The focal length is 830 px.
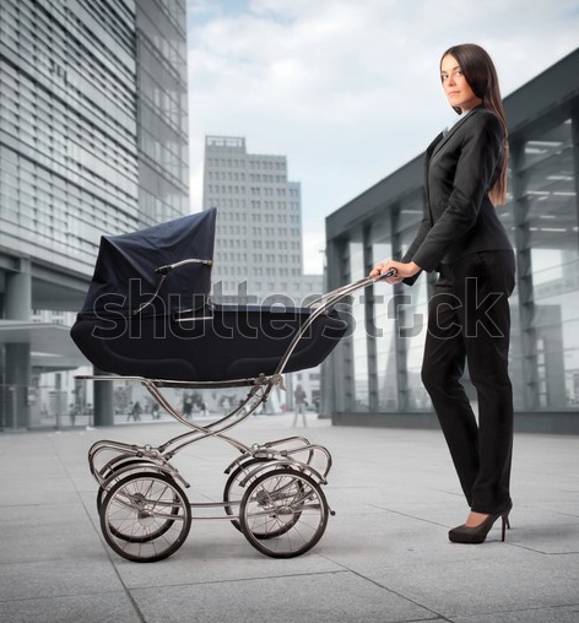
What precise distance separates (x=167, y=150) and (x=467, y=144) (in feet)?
146

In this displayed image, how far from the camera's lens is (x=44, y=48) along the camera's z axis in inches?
1262

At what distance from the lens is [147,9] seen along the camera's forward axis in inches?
1802

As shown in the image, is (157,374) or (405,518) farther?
(405,518)

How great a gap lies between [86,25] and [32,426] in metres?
18.0

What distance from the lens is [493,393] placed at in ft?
13.2

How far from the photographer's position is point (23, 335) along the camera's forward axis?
85.5 ft

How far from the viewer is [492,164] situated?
407 centimetres

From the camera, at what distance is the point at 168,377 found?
13.1 feet

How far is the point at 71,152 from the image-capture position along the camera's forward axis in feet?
111

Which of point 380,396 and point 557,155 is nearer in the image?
point 557,155

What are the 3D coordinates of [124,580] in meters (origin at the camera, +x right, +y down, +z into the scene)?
(-0.66, 1.08, 3.35)

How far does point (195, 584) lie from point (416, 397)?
61.0 feet

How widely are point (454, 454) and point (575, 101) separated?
12.7 m

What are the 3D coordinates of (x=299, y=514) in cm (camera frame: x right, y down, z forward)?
(5, 99, 404)

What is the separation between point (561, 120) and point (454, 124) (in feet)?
42.1

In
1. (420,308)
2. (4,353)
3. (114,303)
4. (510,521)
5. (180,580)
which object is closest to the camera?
(180,580)

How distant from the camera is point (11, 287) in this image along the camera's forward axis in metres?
28.6

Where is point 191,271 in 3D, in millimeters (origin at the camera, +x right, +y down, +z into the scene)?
(-469, -192, 4011)

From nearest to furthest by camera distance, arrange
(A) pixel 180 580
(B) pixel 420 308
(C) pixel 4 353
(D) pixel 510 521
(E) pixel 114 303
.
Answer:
(A) pixel 180 580, (E) pixel 114 303, (D) pixel 510 521, (B) pixel 420 308, (C) pixel 4 353

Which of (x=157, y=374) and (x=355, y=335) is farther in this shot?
(x=355, y=335)

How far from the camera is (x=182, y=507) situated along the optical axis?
3.92 metres

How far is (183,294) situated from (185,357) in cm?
30
